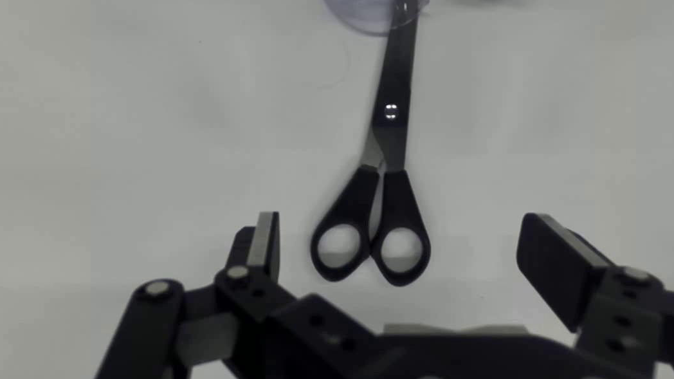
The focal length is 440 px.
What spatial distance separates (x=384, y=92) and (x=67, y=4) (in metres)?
0.121

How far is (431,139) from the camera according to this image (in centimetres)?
17.7

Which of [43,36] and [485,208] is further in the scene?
[485,208]

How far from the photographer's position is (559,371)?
0.080 metres

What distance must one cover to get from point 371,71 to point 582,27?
0.077 meters

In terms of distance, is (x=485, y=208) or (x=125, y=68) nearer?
(x=125, y=68)

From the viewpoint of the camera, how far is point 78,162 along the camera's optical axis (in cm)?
17.5

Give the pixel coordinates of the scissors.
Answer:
(392, 111)

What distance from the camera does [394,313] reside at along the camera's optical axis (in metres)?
0.211

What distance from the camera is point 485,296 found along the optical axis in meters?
0.209

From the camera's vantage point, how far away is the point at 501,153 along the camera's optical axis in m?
0.181

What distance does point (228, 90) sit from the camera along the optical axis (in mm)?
166

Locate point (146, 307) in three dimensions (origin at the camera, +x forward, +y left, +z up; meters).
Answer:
(0.099, 0.044, -0.027)

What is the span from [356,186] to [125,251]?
0.352 feet

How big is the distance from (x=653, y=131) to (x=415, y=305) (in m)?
0.120

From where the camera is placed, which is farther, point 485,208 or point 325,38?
point 485,208

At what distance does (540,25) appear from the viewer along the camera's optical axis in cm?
16.2

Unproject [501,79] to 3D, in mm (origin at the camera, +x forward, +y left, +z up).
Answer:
(169, -62, 42)
